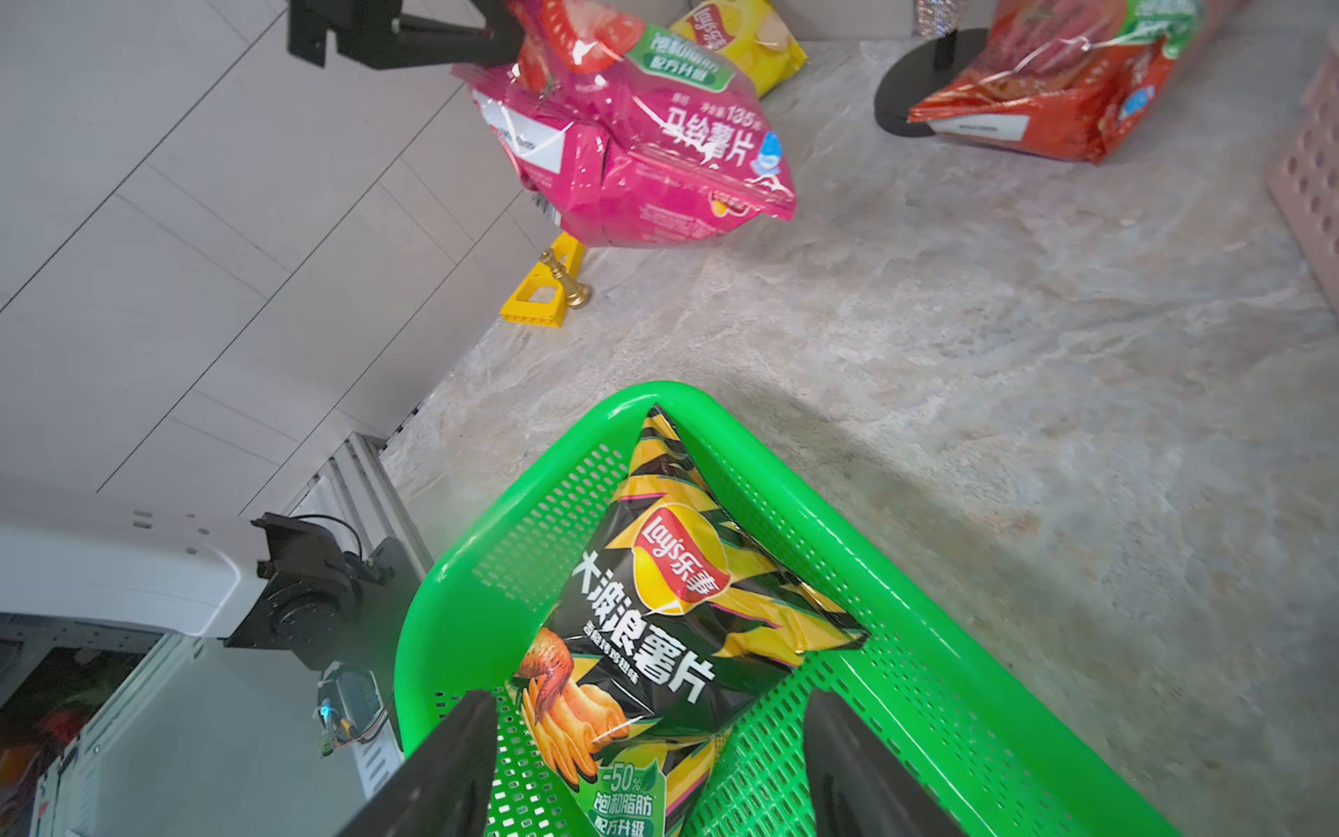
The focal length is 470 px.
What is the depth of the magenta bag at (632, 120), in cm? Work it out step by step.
True size ≈ 13.5 cm
Opposite edges: (525, 186), (729, 62)
Apparent size = √((729 - 525)² + (186 - 62)²) = 239 px
Depth = focal length × true size / apparent size = 470 × 13.5 / 239 = 26.5 cm
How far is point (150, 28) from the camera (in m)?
0.400
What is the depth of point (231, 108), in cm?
44.7
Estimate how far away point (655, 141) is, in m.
0.254
